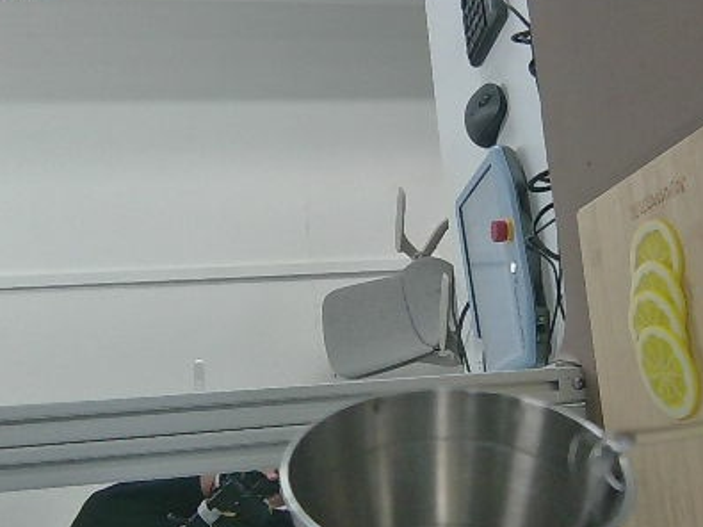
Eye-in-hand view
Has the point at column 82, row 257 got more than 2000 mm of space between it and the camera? Yes
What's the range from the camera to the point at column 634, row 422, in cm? 55.8 cm
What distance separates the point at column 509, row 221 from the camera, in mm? 1039 mm
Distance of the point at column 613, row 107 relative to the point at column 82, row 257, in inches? 88.1 in
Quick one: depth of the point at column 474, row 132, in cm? 118.7 cm
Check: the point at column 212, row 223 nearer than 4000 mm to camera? Yes
